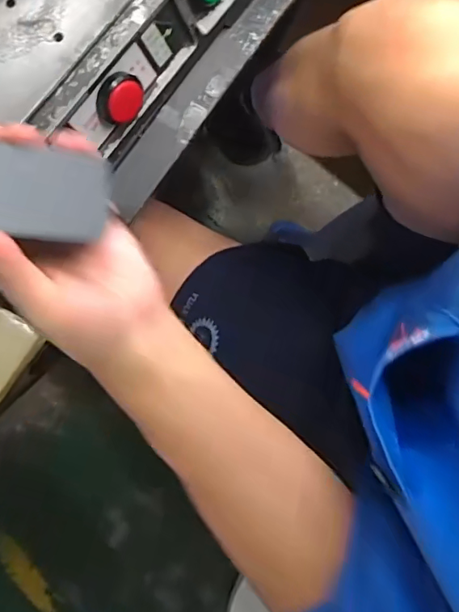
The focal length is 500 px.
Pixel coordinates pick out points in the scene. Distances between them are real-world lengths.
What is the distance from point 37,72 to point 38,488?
0.954 meters

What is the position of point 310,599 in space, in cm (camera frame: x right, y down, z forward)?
(3.8, 14.6, 35.7)

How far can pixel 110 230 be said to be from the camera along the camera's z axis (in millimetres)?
289

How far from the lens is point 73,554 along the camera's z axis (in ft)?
3.677

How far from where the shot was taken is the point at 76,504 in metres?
1.133

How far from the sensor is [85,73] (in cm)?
34.3

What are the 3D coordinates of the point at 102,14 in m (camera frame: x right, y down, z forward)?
(-0.098, -0.228, 0.332)

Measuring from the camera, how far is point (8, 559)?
110.3 cm

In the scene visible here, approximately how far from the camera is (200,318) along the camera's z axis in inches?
20.93

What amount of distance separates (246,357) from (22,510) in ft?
2.543

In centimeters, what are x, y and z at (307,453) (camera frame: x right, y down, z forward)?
(4.5, 8.1, 38.3)

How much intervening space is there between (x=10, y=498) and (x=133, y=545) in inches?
10.25

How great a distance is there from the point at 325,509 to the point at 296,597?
0.153 ft

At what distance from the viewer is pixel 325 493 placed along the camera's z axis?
0.373m

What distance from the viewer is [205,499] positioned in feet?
1.151

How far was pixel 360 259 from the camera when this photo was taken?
2.031 feet
